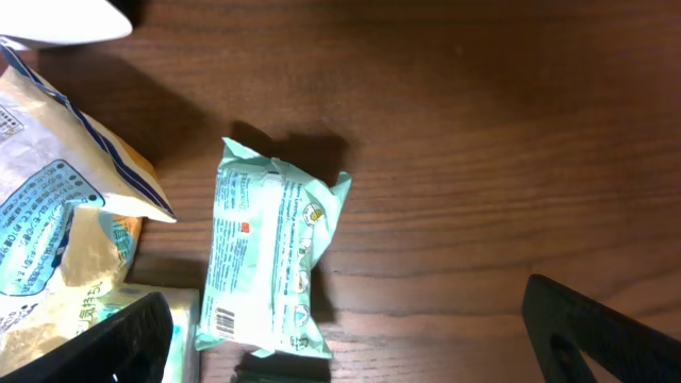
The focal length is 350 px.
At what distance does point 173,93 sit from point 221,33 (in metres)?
0.045

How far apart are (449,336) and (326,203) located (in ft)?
0.408

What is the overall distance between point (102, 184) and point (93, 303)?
99mm

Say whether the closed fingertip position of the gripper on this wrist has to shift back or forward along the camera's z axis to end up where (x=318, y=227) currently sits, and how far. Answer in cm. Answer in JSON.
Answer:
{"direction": "forward", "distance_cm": 8.2}

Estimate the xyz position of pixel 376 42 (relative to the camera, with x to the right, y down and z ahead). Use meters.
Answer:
(0.022, -0.085, 0.198)

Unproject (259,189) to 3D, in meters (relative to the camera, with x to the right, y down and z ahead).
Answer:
(-0.040, 0.000, 0.178)

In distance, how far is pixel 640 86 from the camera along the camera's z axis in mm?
198

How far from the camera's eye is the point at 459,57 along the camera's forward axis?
0.649 feet

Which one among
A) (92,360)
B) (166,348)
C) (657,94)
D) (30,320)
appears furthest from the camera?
(657,94)

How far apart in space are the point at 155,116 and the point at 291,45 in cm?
9.1

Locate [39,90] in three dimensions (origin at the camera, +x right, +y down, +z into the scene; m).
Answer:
(-0.151, -0.050, 0.174)

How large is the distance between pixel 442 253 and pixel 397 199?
4.4 centimetres

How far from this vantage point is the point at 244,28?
0.198 m

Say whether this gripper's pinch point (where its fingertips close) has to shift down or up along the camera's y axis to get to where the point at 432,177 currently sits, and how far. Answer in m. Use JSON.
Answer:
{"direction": "up", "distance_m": 0.042}

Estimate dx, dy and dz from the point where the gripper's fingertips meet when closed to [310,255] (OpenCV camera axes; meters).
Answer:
(-0.014, 0.000, 0.088)

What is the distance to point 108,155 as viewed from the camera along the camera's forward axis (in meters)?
0.163

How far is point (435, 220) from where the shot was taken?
21.0 centimetres

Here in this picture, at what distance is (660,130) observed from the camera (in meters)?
0.201

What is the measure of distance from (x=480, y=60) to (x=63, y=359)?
217mm

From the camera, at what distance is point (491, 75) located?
19.8 cm

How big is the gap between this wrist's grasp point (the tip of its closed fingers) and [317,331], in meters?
0.106

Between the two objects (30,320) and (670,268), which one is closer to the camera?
(30,320)

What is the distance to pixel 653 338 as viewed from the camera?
0.197 feet

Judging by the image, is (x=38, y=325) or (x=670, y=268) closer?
(x=38, y=325)

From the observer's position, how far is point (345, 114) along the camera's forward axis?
0.203 m

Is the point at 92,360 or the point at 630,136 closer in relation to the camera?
the point at 92,360

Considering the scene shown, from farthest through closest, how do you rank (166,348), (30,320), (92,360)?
1. (30,320)
2. (166,348)
3. (92,360)
